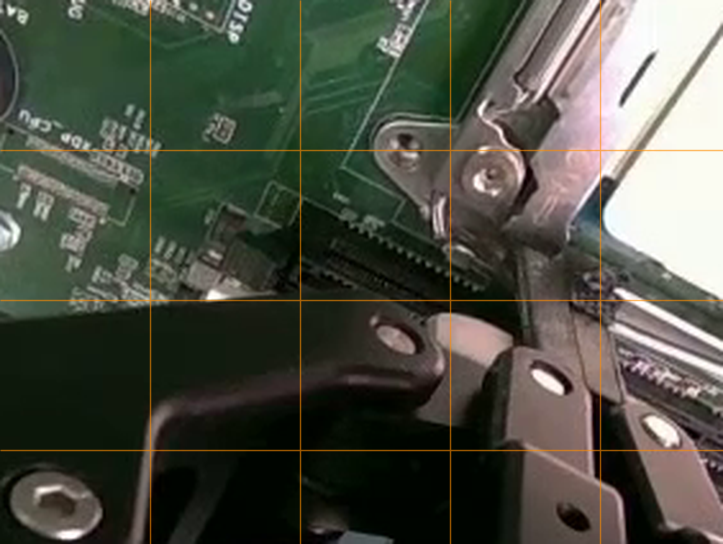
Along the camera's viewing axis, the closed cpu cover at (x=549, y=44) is 0.137 meters out.
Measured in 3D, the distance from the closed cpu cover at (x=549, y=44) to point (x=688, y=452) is 0.057 meters.
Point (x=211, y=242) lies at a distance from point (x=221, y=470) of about 0.077 meters.
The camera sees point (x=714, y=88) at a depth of 0.133 meters.
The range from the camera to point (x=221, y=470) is 0.095 meters.
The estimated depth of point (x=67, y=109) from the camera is 0.161 meters.
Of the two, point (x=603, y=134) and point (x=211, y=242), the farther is point (x=211, y=242).
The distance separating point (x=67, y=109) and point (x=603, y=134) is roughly 0.080 meters.
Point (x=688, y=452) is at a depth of 0.120 meters.
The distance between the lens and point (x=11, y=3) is 0.154 meters.
